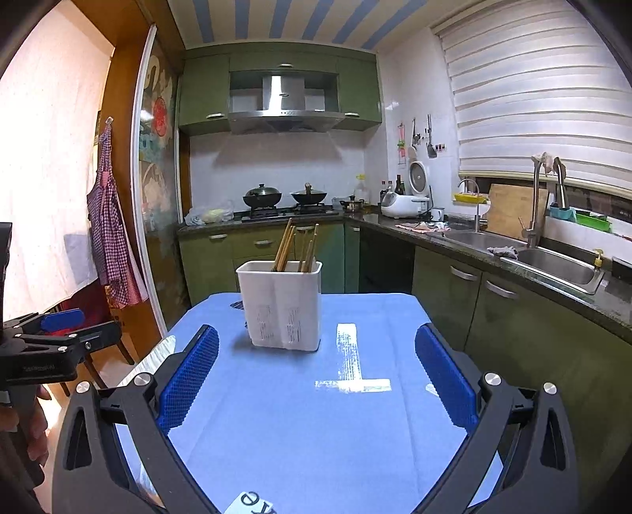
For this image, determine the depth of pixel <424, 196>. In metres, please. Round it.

The range from the camera to pixel <424, 196> is 1.58m.

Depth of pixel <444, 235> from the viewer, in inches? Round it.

The camera is separated from pixel <444, 235> by 39in.

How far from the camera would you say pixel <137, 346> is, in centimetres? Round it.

Pixel <137, 346> is at a depth of 119cm.

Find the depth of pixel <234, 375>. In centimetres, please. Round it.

Pixel <234, 375> has a depth from the camera of 37cm.

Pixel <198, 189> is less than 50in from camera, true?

no

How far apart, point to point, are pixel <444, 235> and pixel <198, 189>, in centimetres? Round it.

Taking depth into account, pixel <444, 235> and pixel <198, 189> are 204cm apart.

